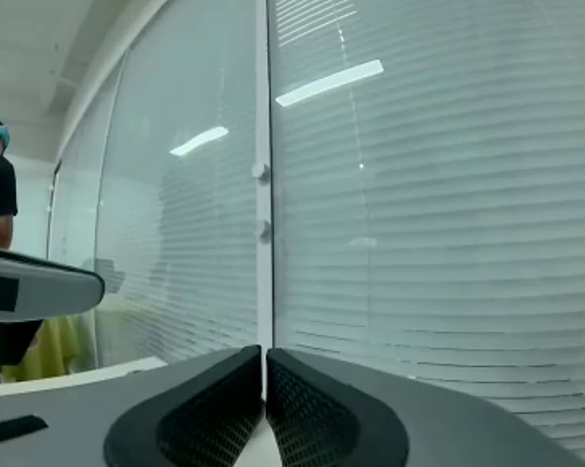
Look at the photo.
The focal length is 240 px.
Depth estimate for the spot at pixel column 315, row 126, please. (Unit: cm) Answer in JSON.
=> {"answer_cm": 38.5}
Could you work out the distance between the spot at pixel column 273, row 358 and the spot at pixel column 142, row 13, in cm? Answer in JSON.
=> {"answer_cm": 195.4}
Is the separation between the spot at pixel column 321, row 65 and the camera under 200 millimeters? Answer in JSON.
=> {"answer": false}
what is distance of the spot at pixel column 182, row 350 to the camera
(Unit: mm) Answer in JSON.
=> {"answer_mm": 527}
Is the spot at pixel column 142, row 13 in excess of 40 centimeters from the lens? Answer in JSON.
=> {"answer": true}
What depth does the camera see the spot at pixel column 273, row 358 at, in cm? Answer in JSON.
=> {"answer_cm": 9.7}
